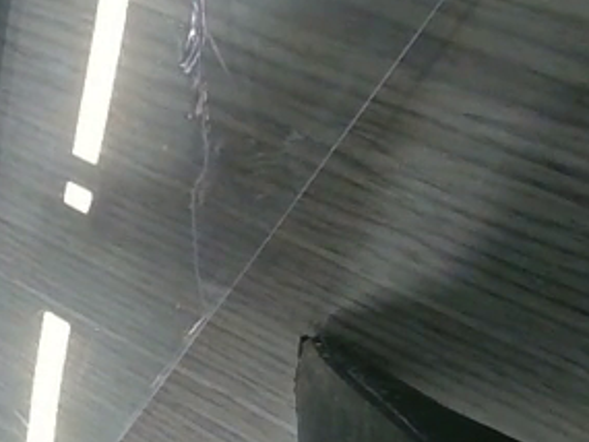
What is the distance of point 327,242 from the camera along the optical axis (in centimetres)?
14.9

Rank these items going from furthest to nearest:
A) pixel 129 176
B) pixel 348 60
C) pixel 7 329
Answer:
pixel 7 329 > pixel 129 176 > pixel 348 60

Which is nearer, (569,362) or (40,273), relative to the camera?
(569,362)

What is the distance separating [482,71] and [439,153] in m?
0.01

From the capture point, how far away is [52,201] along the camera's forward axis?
0.544 feet

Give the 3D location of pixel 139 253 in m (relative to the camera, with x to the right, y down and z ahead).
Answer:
(-0.029, 0.006, 0.163)

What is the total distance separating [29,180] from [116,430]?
56 millimetres

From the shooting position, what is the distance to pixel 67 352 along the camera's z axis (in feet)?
0.59

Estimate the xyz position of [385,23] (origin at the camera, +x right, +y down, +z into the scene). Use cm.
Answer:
(1.2, -2.8, 13.3)

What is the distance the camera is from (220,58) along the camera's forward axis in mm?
143

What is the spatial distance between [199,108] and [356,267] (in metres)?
0.04

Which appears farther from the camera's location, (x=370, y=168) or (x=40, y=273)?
(x=40, y=273)

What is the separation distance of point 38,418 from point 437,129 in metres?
0.11

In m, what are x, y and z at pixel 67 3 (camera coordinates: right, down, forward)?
(-0.039, -0.037, 0.149)

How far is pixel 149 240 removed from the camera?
0.16 meters

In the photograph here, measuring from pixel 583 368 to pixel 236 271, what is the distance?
5.5cm

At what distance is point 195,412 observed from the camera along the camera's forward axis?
0.566ft

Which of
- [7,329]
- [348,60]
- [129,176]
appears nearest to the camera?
[348,60]

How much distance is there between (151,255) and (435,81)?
0.06 m

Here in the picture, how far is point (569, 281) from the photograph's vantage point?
0.450 feet

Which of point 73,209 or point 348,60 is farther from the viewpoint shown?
point 73,209

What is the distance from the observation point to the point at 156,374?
0.17 m

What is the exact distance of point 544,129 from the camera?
131mm
